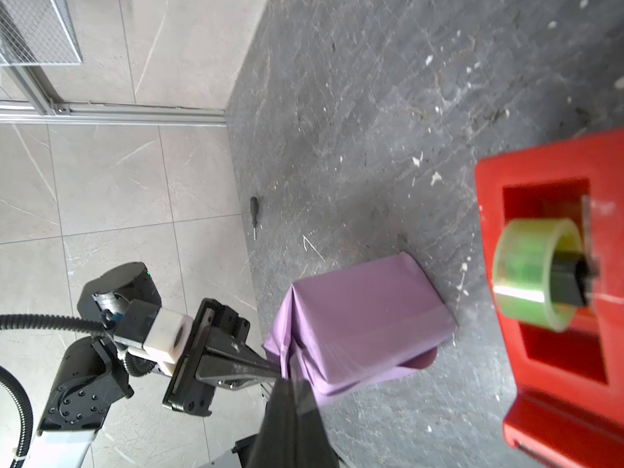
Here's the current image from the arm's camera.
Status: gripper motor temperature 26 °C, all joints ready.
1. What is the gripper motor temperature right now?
26 °C
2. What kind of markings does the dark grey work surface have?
Pale scuffs, scratches and specks
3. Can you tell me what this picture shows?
Robot grippers are around a purple wrapped package on a worn grey surface, with a red tape dispenser holding a greenish roll of tape nearby.
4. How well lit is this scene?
It is brightly lit, with the pale floor looking somewhat washed out.
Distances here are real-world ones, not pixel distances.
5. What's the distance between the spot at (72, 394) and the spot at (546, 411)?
38.2 cm
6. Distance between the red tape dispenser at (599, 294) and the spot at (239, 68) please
73.4 cm
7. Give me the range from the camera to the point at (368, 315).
22.1 cm
